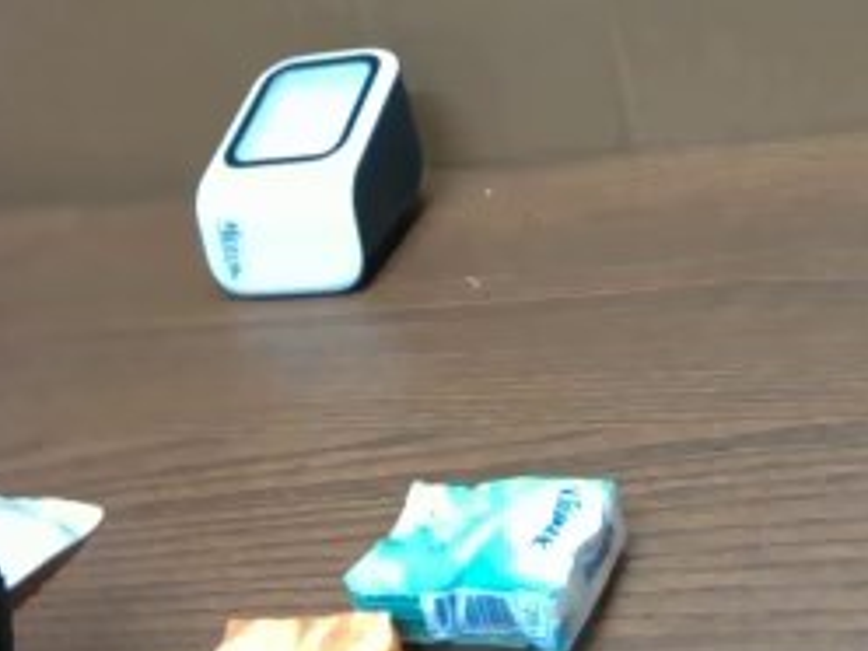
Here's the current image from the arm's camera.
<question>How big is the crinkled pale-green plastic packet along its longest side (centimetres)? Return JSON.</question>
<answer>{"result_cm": 7.5}</answer>
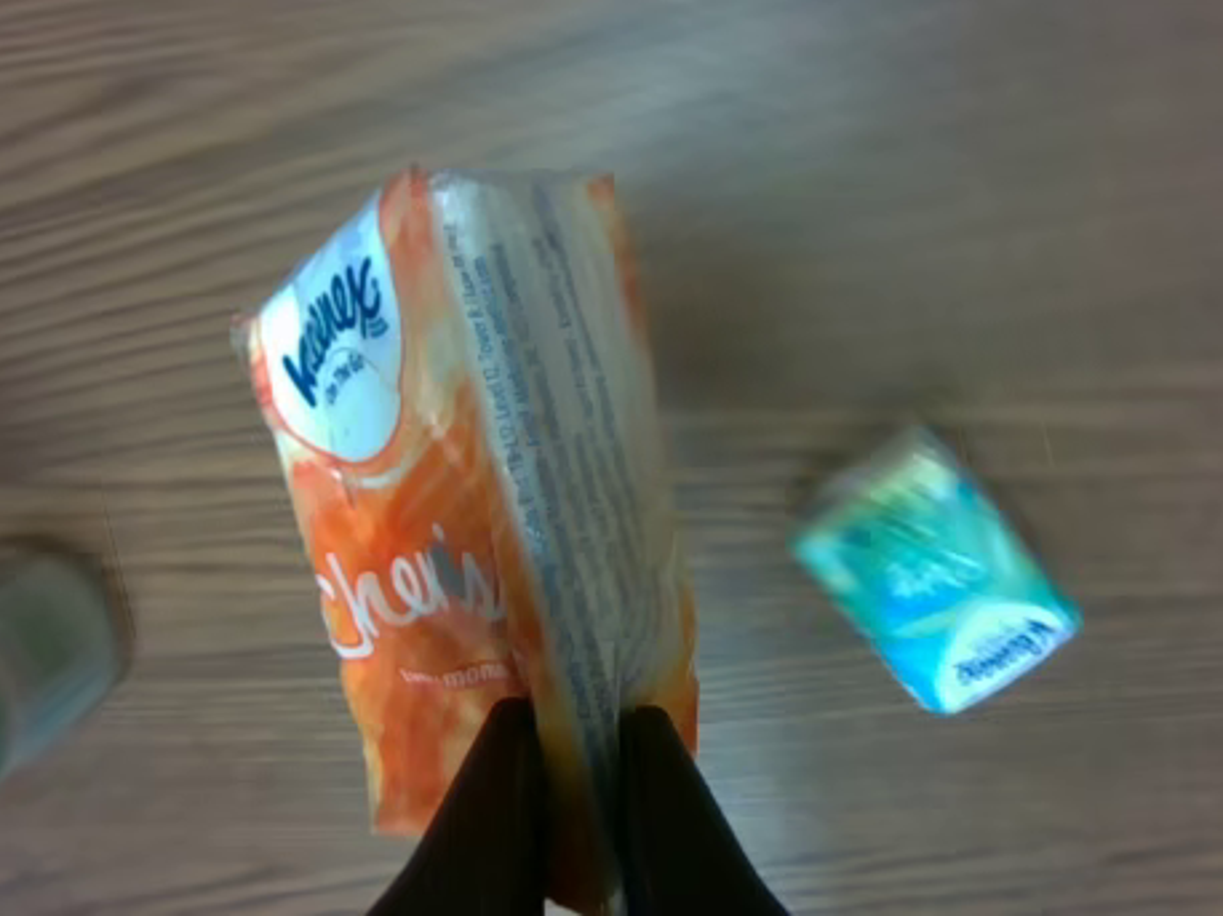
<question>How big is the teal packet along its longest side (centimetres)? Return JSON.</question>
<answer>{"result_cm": 7.6}</answer>
